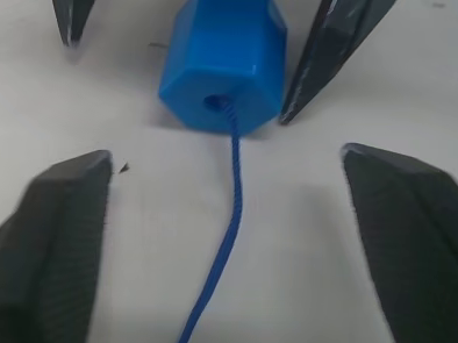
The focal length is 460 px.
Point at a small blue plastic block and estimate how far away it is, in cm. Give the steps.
Position in the image: (227, 48)
Opposite edges: (168, 51), (284, 65)
Size in the image = √((284 − 168)² + (65 − 51)²) = 117 px
True size ≈ 3.1 cm
Depth = focal length × true size / size in the image = 460 × 3.1 / 117 = 12.2 cm
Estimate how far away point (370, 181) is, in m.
0.087
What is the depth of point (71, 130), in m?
0.134
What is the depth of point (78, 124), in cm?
13.5
